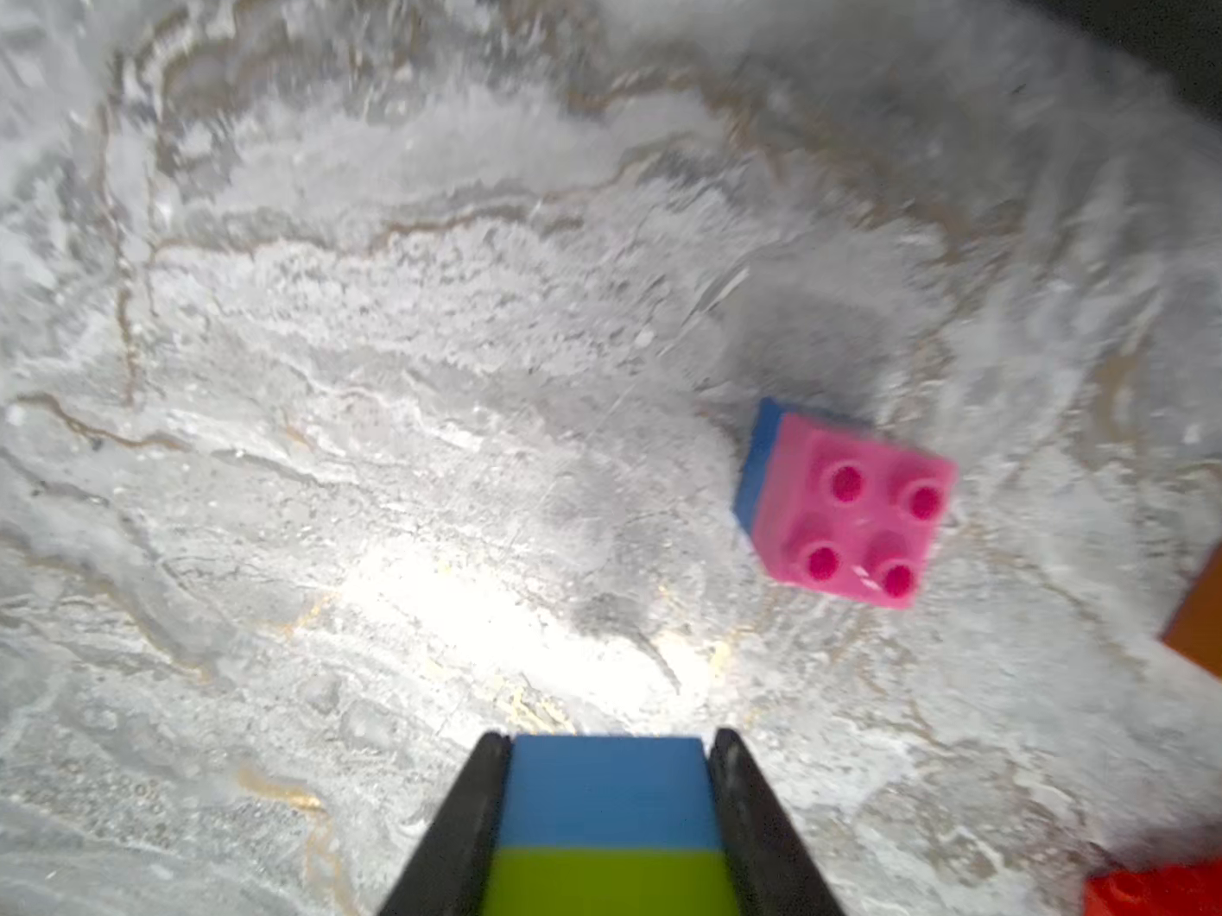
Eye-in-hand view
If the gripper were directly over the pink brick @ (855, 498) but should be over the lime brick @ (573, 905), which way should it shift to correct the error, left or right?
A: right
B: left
B
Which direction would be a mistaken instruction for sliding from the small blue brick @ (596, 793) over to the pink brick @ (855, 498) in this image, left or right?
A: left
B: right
A
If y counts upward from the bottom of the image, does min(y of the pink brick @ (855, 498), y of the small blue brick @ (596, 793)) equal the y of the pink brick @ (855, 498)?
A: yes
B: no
B
